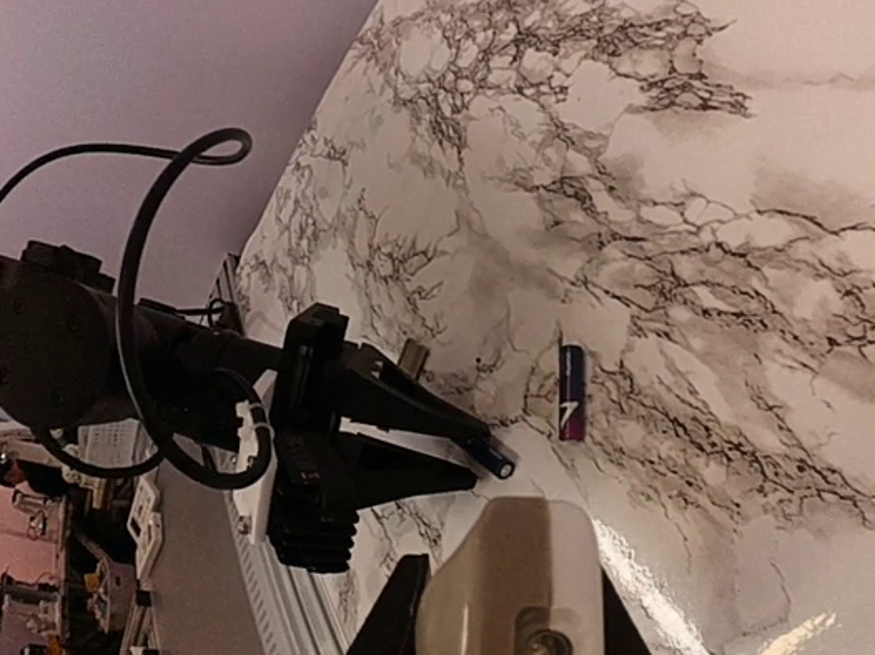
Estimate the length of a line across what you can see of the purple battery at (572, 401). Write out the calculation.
Actual size ≈ 4.3 cm
Endpoints: (572, 344), (572, 441)
Size in the image = 441 - 344 = 97 px
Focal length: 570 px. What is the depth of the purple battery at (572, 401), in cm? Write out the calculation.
Depth = focal length × actual size / size in the image = 570 × 4.3 / 97 = 25.3 cm
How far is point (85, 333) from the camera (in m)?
0.167
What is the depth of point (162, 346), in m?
0.231
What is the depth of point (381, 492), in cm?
24.9
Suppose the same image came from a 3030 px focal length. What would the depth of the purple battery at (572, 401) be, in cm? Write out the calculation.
Depth = focal length × actual size / size in the image = 3030 × 4.3 / 97 = 134.3 cm
